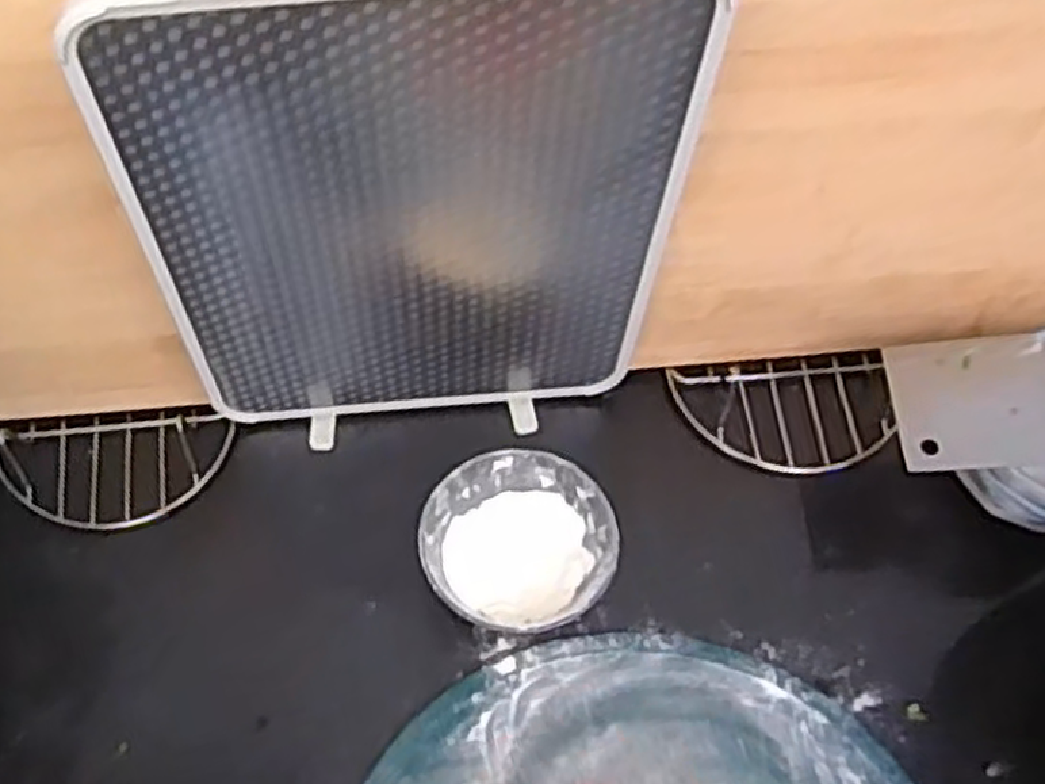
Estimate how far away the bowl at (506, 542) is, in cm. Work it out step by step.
Edges: (416, 542), (620, 542)
Actual size: about 13.3 cm
Size in pixels = 620 - 416 = 204 px
Focal length: about 1030 px
Distance = focal length * actual size / size in pixels = 1030 * 13.3 / 204 = 67.2 cm
